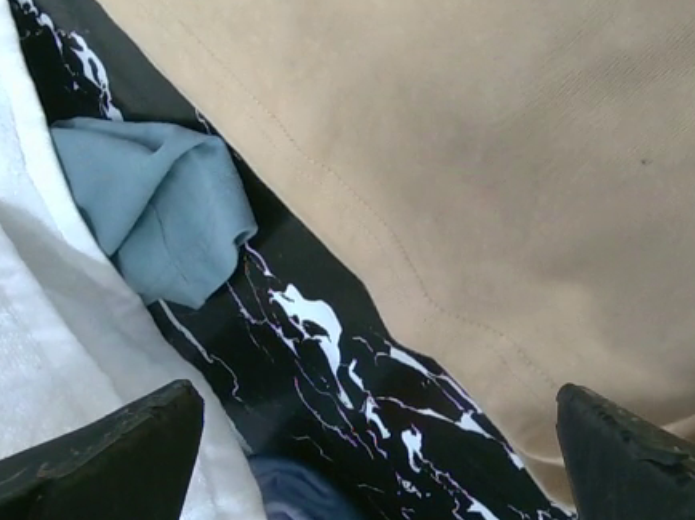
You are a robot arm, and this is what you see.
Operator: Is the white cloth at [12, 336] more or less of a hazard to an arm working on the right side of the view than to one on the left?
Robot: less
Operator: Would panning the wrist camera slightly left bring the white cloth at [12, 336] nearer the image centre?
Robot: yes
